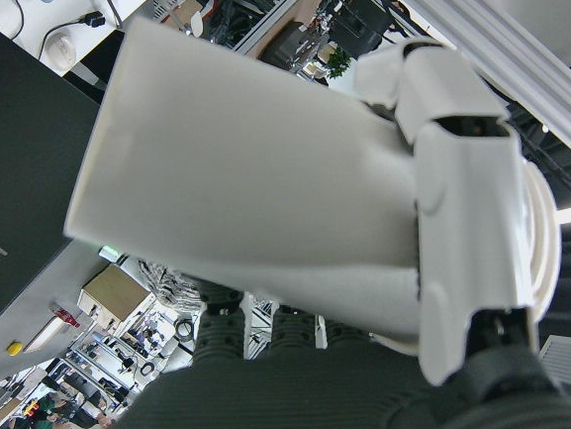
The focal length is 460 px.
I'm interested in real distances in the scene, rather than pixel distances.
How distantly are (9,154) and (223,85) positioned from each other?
58.6cm

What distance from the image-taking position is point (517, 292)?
73 millimetres

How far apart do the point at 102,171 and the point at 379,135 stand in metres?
0.06

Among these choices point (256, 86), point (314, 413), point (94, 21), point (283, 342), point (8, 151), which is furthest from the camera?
point (94, 21)

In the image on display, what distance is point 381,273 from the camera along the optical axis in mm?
104

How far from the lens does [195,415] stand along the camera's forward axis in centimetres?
7.7

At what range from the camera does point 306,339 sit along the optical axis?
0.16m

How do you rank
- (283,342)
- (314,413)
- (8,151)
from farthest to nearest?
(8,151) → (283,342) → (314,413)

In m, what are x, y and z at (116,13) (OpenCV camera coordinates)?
(-0.371, -0.441, 1.016)

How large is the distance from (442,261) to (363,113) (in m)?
0.04

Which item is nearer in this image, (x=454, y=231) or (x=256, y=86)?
(x=454, y=231)

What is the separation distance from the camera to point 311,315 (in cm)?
17.3

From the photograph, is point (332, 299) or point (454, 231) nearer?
point (454, 231)

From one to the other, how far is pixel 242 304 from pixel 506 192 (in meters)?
0.10

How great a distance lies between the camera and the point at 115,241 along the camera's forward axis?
0.331ft

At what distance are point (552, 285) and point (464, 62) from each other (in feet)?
0.20

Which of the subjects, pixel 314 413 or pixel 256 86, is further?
pixel 256 86

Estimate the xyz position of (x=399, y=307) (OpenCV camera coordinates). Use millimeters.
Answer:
(27, 22, 110)

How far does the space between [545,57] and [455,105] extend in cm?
51.6

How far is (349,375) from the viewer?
3.38 inches

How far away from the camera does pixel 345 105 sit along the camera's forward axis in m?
0.11

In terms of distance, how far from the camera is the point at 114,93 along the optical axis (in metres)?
0.09

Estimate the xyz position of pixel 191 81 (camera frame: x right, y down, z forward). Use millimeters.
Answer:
(-20, -28, 97)
